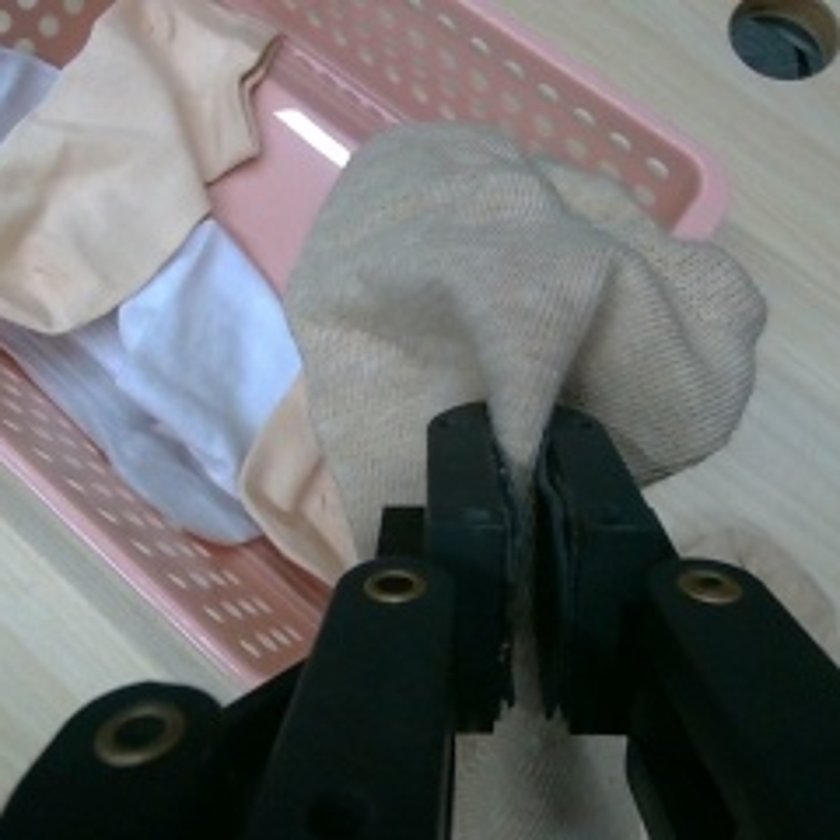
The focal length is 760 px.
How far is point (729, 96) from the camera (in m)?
0.346
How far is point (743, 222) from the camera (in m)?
0.332
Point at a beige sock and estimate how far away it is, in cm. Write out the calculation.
Position in the image: (82, 204)
Edge pixels: (44, 103), (193, 225)
Size in pixels = sqrt((193 - 44)**2 + (225 - 103)**2) = 193 px
Physical size ~ 8.1 cm
Distance = focal length * physical size / size in pixels = 760 * 8.1 / 193 = 31.9 cm
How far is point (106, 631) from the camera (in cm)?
30.0
